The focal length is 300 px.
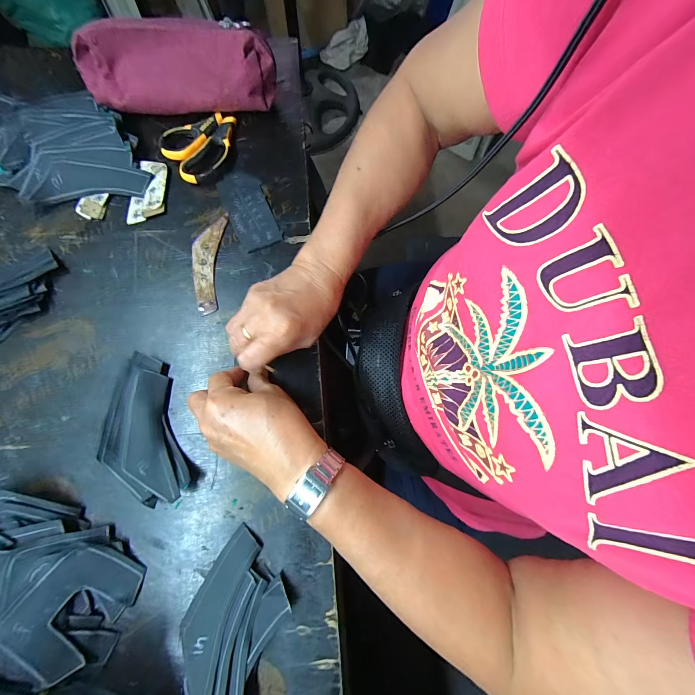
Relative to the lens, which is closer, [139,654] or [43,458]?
[139,654]

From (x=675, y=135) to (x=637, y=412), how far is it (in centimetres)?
11.6

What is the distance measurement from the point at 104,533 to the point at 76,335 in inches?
8.16

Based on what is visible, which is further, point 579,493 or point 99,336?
point 99,336

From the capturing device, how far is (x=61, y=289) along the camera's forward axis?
343 mm

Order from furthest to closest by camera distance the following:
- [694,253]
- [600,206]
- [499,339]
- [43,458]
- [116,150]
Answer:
[116,150] → [43,458] → [499,339] → [600,206] → [694,253]

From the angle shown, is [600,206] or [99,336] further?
[99,336]

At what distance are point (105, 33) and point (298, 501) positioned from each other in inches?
21.28

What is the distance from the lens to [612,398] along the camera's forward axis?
0.144 meters

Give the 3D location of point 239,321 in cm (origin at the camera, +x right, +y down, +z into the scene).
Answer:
(-9.9, -2.4, 27.3)

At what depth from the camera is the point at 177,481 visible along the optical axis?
0.938 ft

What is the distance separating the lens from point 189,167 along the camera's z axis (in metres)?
0.371

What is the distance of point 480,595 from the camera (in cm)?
20.3

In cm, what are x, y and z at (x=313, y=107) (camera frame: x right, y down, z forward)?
(-14.4, -101.0, 125.6)

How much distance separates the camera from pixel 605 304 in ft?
0.487

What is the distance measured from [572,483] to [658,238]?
0.123 metres

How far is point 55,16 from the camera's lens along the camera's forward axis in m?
1.122

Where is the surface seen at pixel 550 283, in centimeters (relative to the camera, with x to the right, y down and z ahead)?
(11.6, -3.6, 17.0)

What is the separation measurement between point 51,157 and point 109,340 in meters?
0.237

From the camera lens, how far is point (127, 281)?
1.132 feet

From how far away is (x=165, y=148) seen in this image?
375mm

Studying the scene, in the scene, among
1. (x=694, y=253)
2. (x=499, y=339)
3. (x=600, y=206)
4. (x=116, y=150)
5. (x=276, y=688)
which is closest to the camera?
(x=694, y=253)

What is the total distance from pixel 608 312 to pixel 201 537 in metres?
0.364
